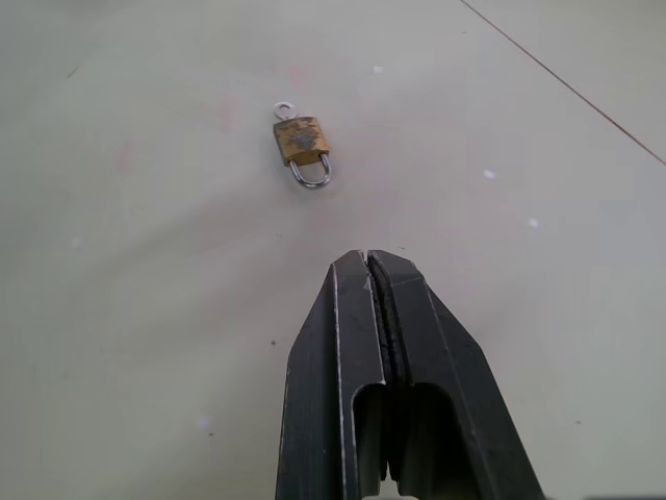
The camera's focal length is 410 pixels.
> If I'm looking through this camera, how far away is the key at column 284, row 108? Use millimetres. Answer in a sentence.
The z-distance from the camera to the key at column 284, row 108 is 229 millimetres.
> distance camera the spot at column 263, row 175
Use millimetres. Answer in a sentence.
Looking through the camera, the spot at column 263, row 175 is about 208 millimetres away.
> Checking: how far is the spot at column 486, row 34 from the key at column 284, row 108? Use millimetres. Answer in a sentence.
The distance from the spot at column 486, row 34 to the key at column 284, row 108 is 158 millimetres.
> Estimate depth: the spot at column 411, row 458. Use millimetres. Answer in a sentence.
Judging by eye, the spot at column 411, row 458 is 64 millimetres from the camera.
